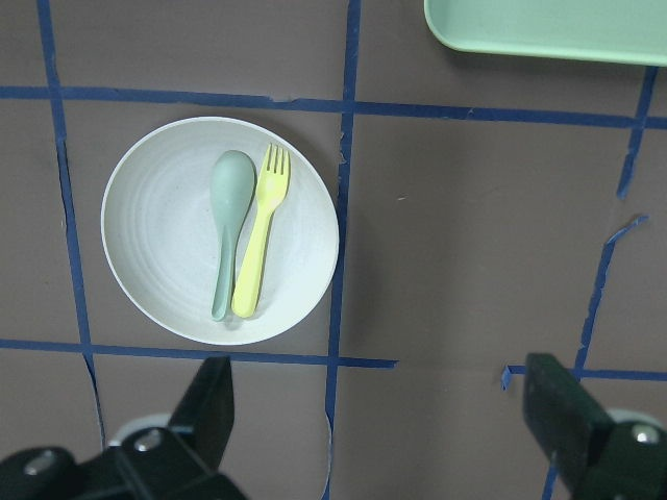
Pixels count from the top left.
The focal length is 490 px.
For the white plate, the width is 194 millimetres.
